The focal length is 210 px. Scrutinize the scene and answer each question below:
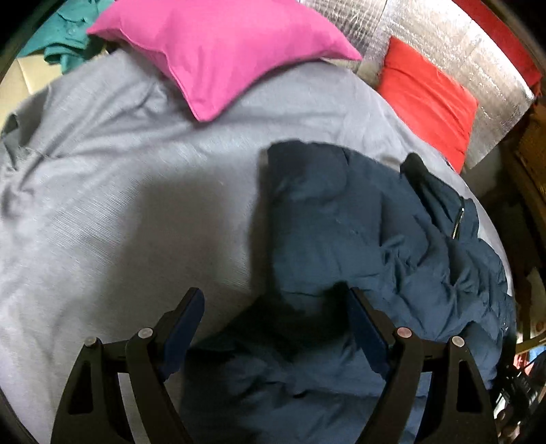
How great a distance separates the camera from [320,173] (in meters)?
0.149

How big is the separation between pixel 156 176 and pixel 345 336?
0.185m

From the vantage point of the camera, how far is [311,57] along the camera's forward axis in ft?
0.737

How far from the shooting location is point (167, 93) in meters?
0.230

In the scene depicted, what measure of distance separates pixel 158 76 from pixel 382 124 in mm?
392

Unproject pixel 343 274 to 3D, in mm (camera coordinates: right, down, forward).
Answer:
(40, 23, 113)

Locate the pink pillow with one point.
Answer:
[222,51]

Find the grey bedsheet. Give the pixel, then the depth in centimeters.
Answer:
(119, 205), 13.7 centimeters

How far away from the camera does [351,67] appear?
534 mm

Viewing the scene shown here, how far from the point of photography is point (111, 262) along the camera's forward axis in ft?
0.386

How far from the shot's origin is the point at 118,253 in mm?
122

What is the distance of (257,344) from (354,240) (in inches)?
3.30

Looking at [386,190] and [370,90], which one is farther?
[370,90]

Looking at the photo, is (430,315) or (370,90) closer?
(430,315)

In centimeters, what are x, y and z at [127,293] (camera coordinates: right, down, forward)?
(-9.9, 4.0, 11.2)

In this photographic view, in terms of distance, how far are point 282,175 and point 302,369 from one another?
0.130 metres

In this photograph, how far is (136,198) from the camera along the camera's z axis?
0.144 m

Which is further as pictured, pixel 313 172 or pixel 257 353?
pixel 313 172

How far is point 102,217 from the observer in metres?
0.128
